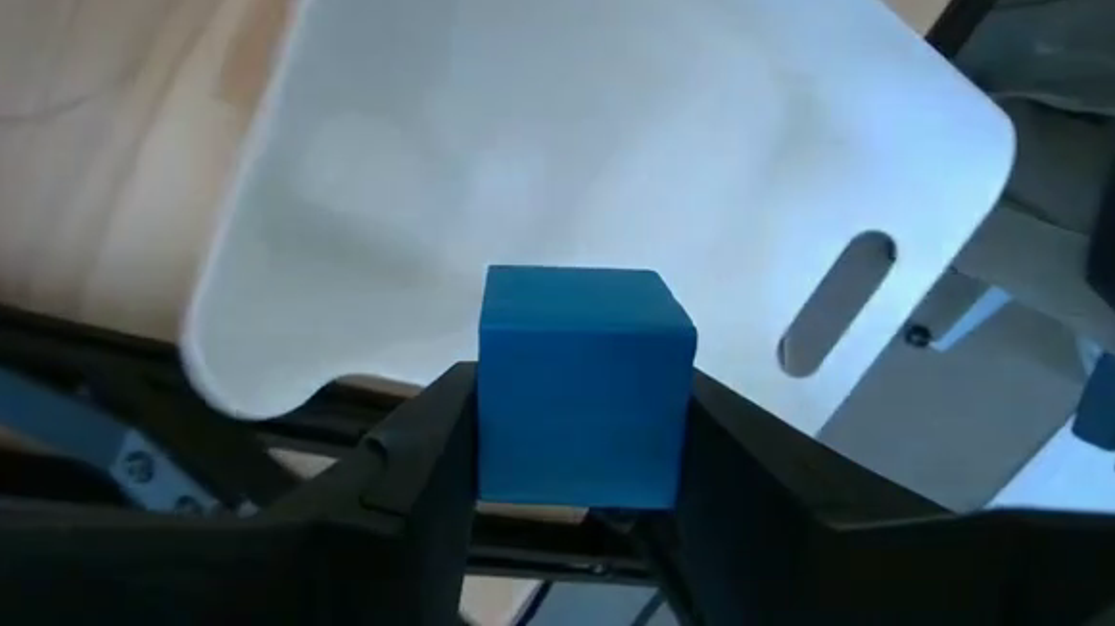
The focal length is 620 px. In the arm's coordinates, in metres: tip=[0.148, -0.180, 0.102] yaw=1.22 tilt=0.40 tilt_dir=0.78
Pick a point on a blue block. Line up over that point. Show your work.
Blue block: at (584, 386)
Going straight down, the gripper lands at: (574, 394)
Error right in the picture ≈ -0.005 m
Error up in the picture ≈ 0.014 m
Picture right, in the arm's axes = (cos(yaw), sin(yaw)) = (cos(1.22), sin(1.22)) = (0.344, 0.939)
Picture up, in the arm's axes = (-sin(yaw), cos(yaw)) = (-0.939, 0.344)
Move = error right * picture right + error up * picture up = -0.005 * (0.344, 0.939) + 0.014 * (-0.939, 0.344) = (-0.015, 0.000) m
Goal = tip + move = (0.148, -0.180) + (-0.015, 0.000) = (0.133, -0.180) m
Length of the move = sqrt((-0.015)^2 + 0.000^2) = 0.015 m
Lined up to begin with (within 0.02 m)? 0.015 < 0.02, so yes
